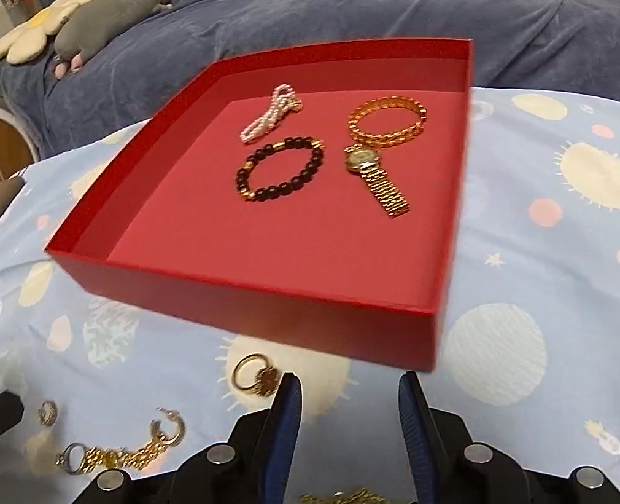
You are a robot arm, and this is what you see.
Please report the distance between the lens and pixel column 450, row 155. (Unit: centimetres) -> 22.6
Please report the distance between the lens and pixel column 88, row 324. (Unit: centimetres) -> 21.8
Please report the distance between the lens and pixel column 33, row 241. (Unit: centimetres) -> 31.5
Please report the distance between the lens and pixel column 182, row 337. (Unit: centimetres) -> 19.1
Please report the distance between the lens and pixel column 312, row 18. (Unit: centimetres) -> 64.1
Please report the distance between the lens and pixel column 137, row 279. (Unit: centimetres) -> 17.6
